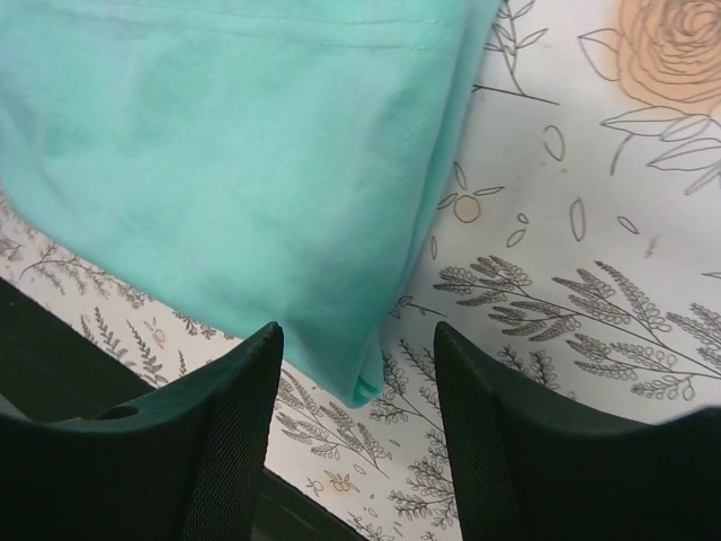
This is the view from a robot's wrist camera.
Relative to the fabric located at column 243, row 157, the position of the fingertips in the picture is lower.
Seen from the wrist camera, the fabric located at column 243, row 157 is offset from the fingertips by 0.041 m to the left.
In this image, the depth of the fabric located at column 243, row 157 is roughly 0.160 m.
